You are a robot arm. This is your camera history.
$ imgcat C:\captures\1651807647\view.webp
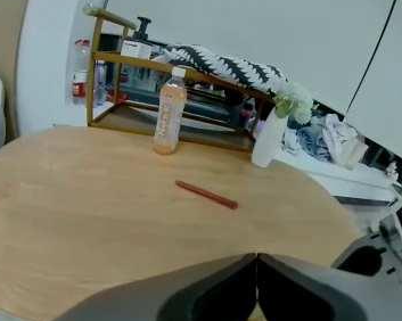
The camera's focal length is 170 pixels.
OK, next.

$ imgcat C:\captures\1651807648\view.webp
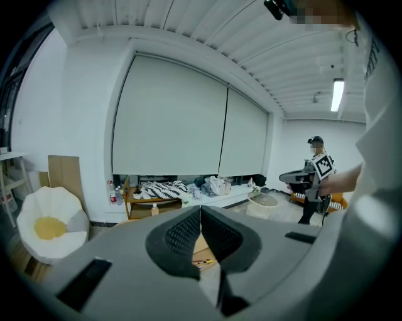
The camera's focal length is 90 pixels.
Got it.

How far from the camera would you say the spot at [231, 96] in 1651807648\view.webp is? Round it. ~69 inches
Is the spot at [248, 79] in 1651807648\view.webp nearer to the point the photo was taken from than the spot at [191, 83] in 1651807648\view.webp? no
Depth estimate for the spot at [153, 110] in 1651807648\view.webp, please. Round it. ~46 inches
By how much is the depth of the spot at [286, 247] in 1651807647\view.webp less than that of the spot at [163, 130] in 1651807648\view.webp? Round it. 39 inches
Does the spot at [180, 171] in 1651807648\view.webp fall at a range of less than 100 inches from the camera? yes
